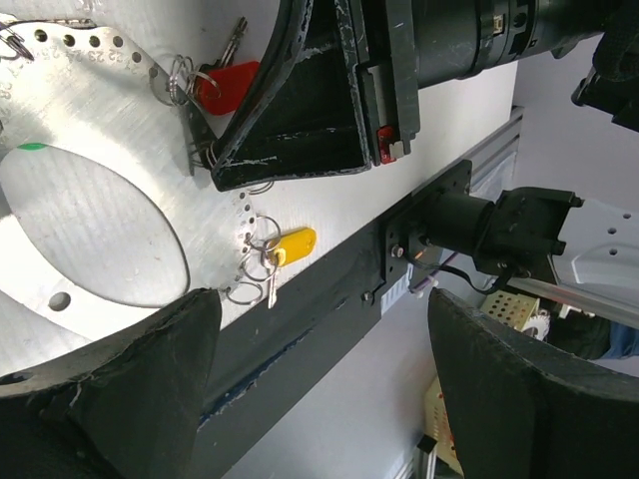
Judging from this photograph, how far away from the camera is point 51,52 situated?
6.55 inches

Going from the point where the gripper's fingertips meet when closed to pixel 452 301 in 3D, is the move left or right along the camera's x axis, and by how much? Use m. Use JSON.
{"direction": "right", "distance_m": 0.037}

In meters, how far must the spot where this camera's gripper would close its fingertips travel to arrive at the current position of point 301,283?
0.190

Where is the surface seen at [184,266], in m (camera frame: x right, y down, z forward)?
(-0.076, 0.015, 0.244)

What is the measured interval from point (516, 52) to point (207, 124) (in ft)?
0.515

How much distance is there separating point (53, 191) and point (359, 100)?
0.135 metres

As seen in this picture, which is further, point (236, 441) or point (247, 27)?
point (236, 441)

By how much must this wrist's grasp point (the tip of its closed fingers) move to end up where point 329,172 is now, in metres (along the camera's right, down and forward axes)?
(0.004, -0.053, 0.067)

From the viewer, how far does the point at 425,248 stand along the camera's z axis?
19.41 inches

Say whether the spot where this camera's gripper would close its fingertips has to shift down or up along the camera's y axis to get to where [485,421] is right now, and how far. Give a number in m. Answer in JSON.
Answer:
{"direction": "down", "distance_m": 0.020}

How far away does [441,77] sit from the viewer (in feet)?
0.663

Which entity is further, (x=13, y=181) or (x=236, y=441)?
(x=236, y=441)

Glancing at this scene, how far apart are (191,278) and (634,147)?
0.622 metres

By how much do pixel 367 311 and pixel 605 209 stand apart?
9.10 inches

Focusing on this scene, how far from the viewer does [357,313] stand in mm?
425

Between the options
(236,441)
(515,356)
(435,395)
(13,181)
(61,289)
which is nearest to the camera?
(515,356)

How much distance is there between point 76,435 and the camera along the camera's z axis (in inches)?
2.59

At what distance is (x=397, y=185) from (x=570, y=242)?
0.514ft

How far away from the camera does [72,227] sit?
0.190 metres

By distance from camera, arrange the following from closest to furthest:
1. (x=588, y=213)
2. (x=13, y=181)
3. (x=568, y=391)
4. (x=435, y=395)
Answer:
1. (x=568, y=391)
2. (x=13, y=181)
3. (x=588, y=213)
4. (x=435, y=395)

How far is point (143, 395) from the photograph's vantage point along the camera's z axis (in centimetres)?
8.9

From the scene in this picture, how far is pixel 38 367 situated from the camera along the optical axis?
8.2 cm

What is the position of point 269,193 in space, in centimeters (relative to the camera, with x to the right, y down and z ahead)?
(-3.2, -3.0, 28.1)

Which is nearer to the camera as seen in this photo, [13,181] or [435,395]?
[13,181]

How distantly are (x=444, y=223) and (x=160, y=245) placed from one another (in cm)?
30.6

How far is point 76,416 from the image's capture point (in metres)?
0.066

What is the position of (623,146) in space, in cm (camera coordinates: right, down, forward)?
(42.3, -13.0, 59.0)
